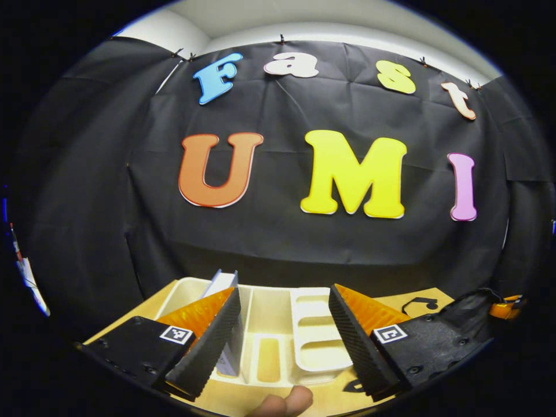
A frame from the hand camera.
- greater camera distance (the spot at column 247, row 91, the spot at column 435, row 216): The spot at column 247, row 91.
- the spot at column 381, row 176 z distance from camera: 50.1 cm.
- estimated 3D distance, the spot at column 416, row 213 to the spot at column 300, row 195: 39.5 cm.
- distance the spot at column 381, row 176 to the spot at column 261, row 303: 52.3 cm.
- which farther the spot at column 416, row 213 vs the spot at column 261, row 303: The spot at column 416, row 213.
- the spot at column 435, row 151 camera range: 43.4 cm.
